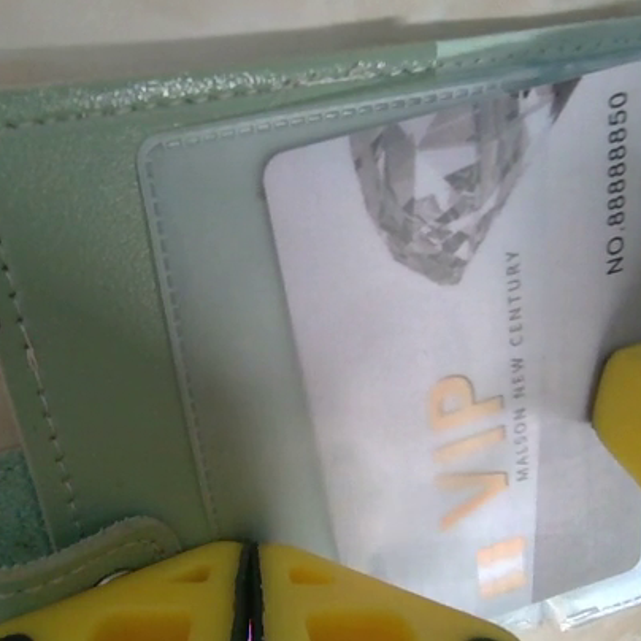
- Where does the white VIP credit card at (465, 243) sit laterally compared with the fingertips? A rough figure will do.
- Right by 1 in
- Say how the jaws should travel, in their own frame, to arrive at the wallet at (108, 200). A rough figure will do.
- Left by 1 in; up by 2 in; back by 0 in
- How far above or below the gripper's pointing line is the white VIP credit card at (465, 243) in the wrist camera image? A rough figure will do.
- Up by 2 in
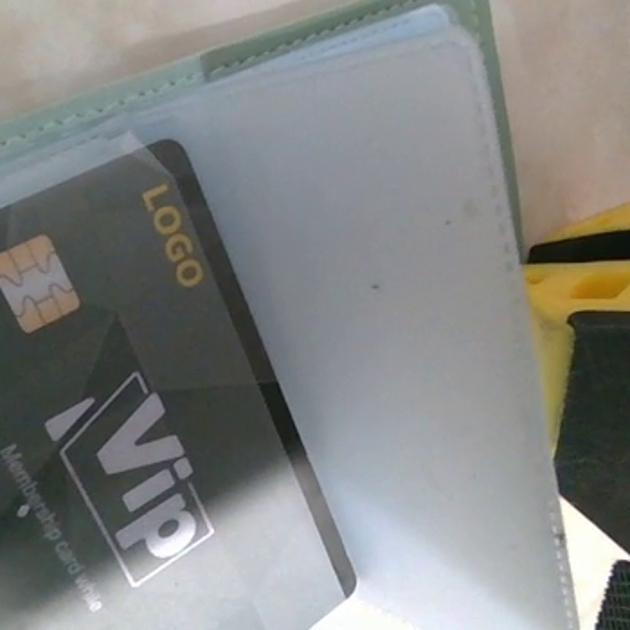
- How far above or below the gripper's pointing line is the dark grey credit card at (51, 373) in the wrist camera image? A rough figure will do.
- Up by 1 in
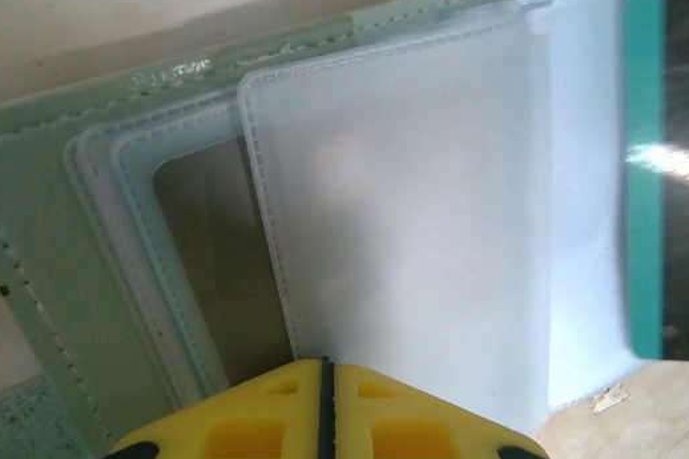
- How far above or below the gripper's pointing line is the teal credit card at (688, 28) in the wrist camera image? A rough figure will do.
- Up by 2 in
